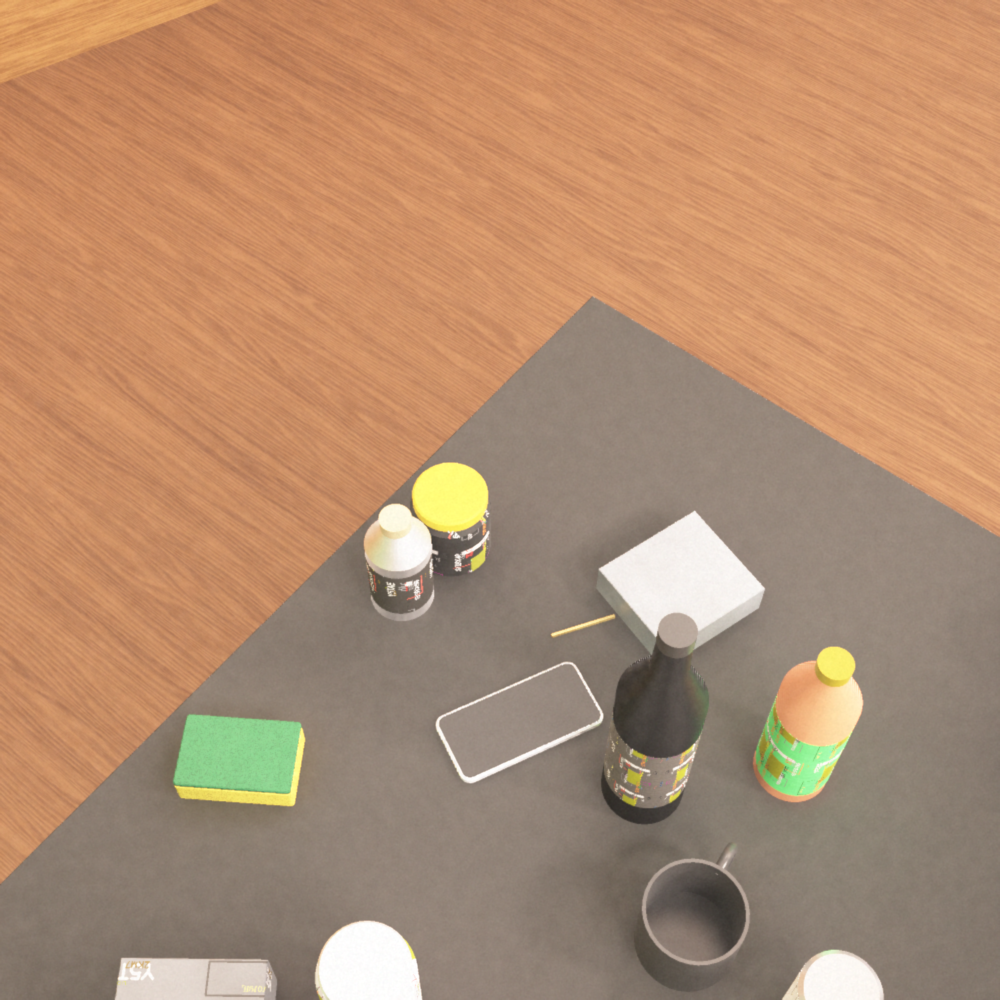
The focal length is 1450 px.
Relative to the camera, the bottle @ (808,726) sits at a depth of 1.2 m.
The box @ (680,582) has a depth from the camera of 1.4 m.
The 3D distance between the bottle @ (808,726) and pixel (407,168) comes to 2.0 m.
The image puts pixel (813,541) at a depth of 1.5 m.
Pixel (229,586) sits 2.4 m from the camera.
Pixel (407,168) lies at roughly 3.0 m from the camera.
Between the mug @ (692,922) and pixel (262,18), the greater distance from the camera belongs to pixel (262,18).
